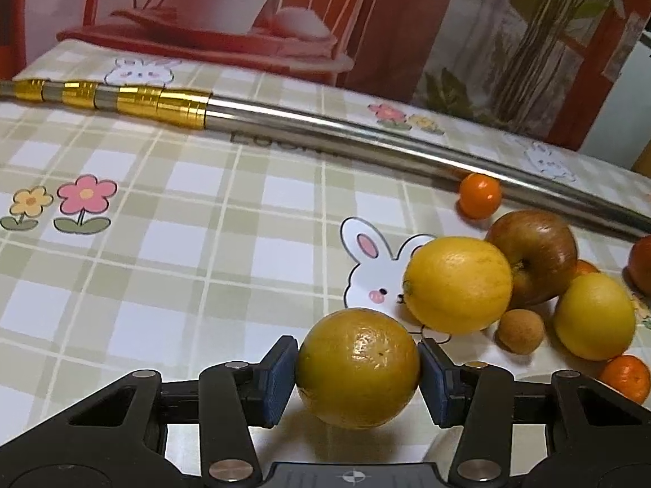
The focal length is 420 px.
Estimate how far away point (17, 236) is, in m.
0.190
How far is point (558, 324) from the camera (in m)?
0.247
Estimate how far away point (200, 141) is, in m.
0.299
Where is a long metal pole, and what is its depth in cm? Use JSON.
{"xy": [363, 131], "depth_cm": 32.4}
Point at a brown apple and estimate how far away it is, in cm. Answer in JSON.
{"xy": [533, 255], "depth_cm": 24.0}
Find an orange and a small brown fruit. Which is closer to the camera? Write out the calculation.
Orange: pixel (358, 369), depth ≈ 12.5 cm
Small brown fruit: pixel (519, 329), depth ≈ 23.1 cm
Compare the depths: 12.5 < 23.1
Closer: orange
